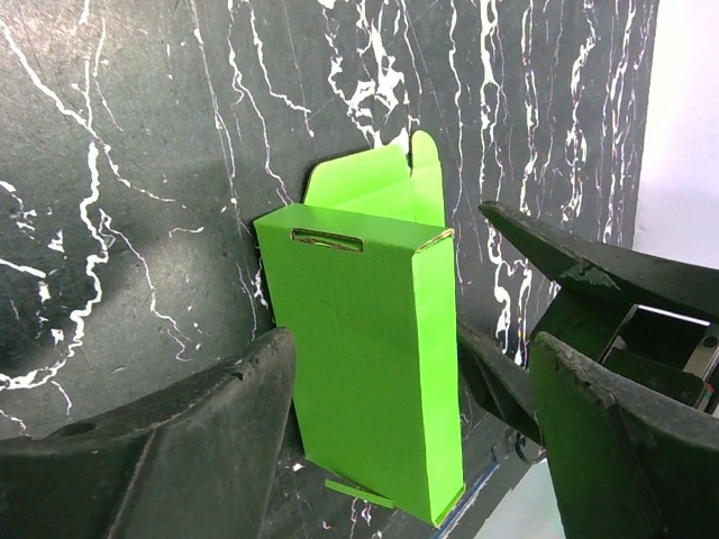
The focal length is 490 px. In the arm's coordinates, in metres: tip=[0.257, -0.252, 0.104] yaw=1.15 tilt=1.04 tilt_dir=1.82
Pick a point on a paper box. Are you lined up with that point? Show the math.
Paper box: pixel (355, 246)
Where the gripper would land if it went straight down: (240, 277)
Gap right in the image ~ 0.012 m
Gap up in the image ~ 0.020 m
Image right, in the arm's axes = (cos(yaw), sin(yaw)) = (cos(1.15), sin(1.15)) = (0.408, 0.913)
Image up, in the arm's axes = (-sin(yaw), cos(yaw)) = (-0.913, 0.408)
Move = gap right * image right + gap up * image up = 0.012 * (0.408, 0.913) + 0.020 * (-0.913, 0.408) = (-0.013, 0.019) m
Target = tip + move = (0.257, -0.252) + (-0.013, 0.019) = (0.244, -0.233) m
Length of the move = sqrt((-0.013)**2 + 0.019**2) = 0.023 m
Lined up (within 0.02 m)? 0.023 >= 0.02, so no
